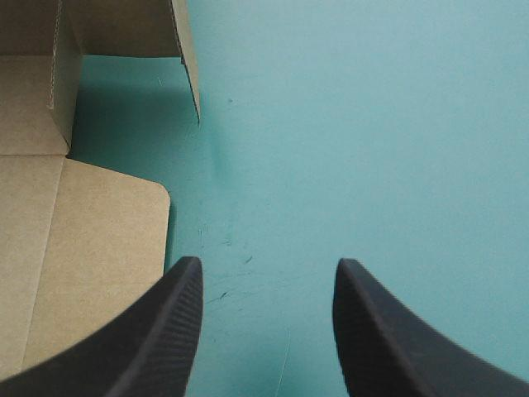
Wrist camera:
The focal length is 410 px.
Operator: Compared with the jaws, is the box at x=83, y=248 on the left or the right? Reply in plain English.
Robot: With respect to the fingers, the box at x=83, y=248 is located on the left.
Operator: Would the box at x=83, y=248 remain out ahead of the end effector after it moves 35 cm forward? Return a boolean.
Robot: false
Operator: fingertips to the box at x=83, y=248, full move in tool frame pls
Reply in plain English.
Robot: In the gripper frame, the offset from the fingertips to the box at x=83, y=248 is 14.3 cm left, 9.1 cm down and 17.9 cm forward.
